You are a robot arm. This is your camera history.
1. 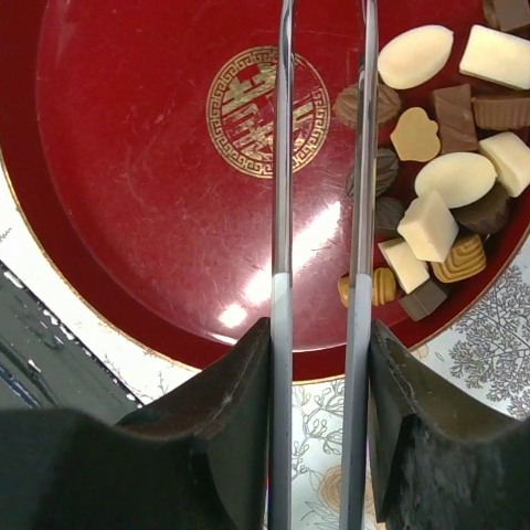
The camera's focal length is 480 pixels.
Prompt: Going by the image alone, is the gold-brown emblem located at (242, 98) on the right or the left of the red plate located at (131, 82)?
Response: Right.

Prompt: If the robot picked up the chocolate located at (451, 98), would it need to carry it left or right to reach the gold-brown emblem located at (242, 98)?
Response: Left.

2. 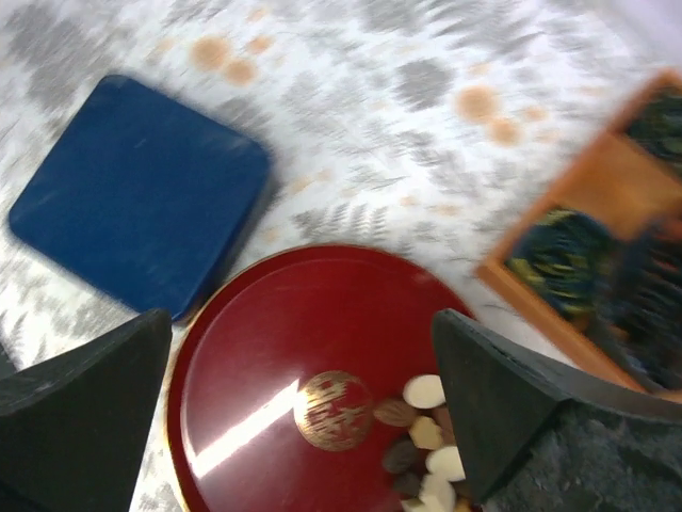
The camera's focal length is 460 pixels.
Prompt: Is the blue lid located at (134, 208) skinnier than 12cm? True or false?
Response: False.

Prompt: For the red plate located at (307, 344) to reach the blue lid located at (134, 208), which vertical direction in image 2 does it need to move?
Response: Up.

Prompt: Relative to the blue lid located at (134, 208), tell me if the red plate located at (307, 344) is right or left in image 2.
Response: Right.

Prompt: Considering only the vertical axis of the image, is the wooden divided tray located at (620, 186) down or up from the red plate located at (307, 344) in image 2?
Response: Up.

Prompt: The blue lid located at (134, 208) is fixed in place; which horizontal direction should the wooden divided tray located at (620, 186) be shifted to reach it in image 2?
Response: Left.

